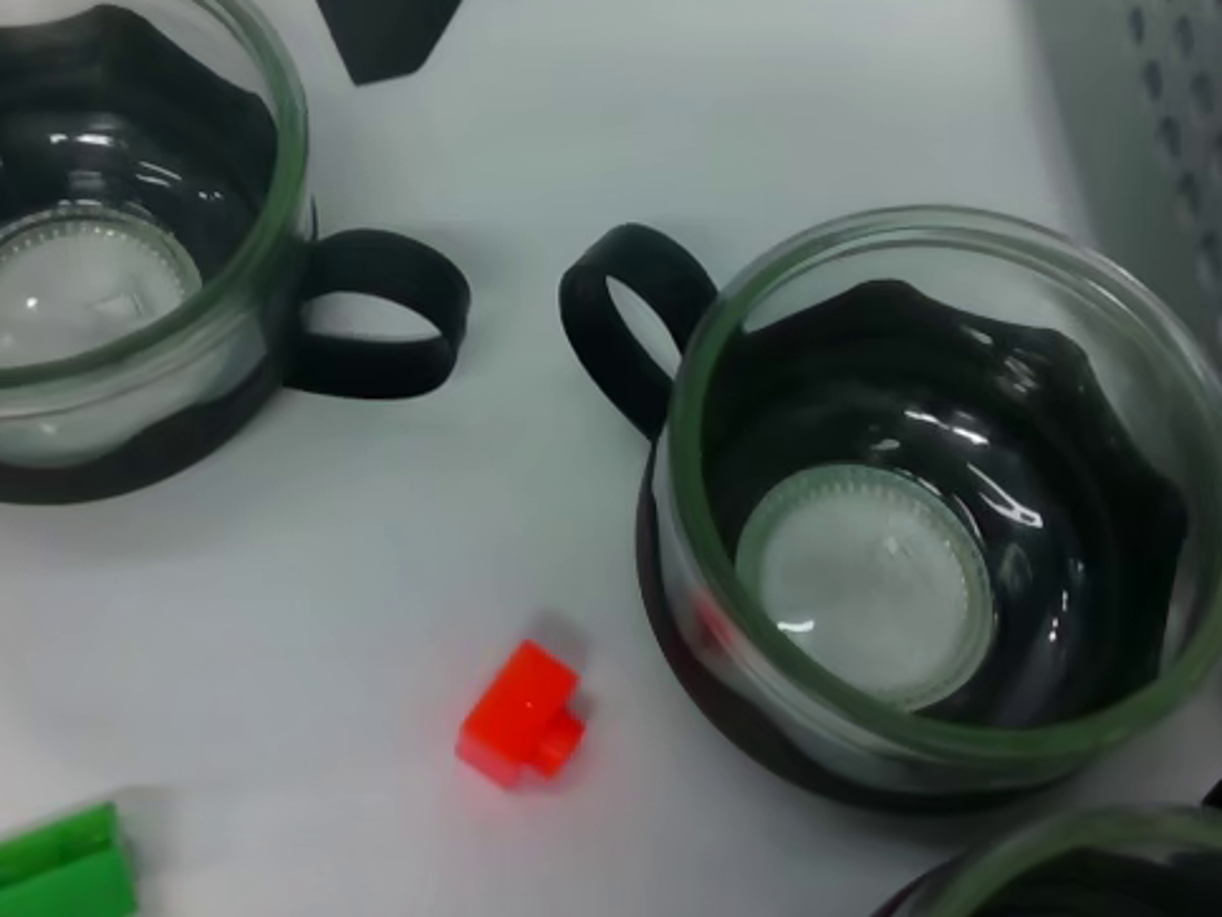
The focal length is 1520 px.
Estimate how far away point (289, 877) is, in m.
0.205
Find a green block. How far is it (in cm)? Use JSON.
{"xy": [3, 903], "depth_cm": 19.1}
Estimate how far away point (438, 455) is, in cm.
23.4
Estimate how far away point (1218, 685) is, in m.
0.226
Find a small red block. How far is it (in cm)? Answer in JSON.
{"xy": [523, 711], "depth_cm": 20.7}
